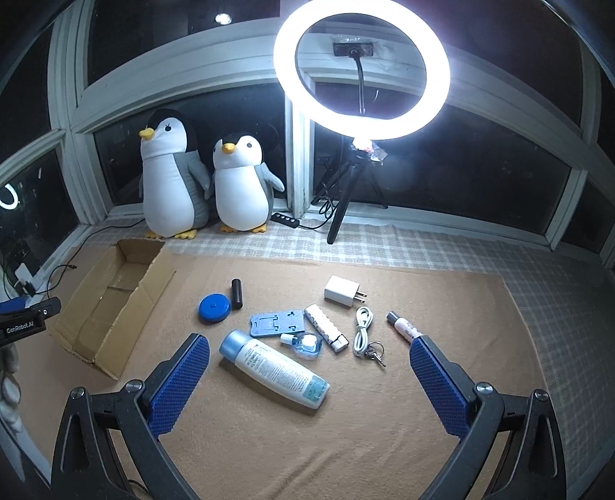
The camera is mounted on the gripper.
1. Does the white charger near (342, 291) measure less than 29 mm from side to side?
No.
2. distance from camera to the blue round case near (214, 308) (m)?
0.339 m.
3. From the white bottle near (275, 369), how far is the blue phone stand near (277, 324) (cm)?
8.2 cm.
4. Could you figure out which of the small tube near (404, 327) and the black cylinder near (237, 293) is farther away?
The black cylinder.
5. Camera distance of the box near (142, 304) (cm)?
30.9 cm.
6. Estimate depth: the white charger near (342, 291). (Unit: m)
0.356 m.
